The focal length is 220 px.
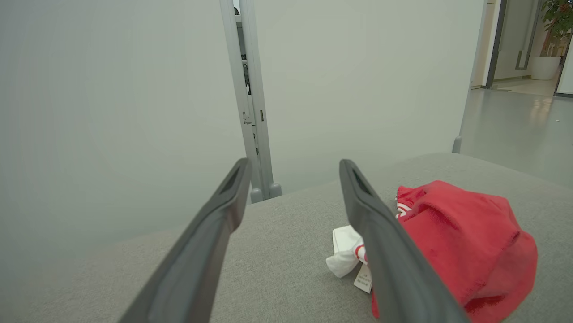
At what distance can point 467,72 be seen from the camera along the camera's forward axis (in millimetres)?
920

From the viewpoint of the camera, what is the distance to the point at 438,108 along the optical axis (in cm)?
93.0

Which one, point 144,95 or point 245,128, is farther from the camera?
point 245,128

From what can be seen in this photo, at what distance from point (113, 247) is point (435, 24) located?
1.150m

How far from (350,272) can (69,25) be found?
0.731 meters

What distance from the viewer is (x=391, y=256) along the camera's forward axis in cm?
6.2

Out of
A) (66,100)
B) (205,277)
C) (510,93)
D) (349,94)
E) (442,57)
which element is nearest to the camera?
(205,277)

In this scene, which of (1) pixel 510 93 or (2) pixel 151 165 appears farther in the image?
(1) pixel 510 93

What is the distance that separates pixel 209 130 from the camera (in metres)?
0.632

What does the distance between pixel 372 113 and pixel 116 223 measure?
914mm

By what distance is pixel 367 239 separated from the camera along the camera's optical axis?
0.075 metres

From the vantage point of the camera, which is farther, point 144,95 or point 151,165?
point 151,165

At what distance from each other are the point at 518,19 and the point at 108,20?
4950mm

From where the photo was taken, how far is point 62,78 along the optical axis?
478 millimetres

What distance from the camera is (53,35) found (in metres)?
0.448

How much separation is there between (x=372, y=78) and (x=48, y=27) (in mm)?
888

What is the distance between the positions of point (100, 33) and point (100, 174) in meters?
0.351

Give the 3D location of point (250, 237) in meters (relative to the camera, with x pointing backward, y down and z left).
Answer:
(-0.350, 0.133, 0.057)

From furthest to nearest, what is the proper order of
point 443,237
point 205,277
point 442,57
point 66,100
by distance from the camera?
point 442,57 > point 66,100 > point 443,237 > point 205,277

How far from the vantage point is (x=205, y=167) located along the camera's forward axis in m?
0.663

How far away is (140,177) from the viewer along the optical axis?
1.994ft

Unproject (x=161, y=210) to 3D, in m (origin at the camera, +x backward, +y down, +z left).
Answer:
(-0.658, 0.171, 0.378)

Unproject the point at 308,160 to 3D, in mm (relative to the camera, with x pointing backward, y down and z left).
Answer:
(-784, 21, -82)
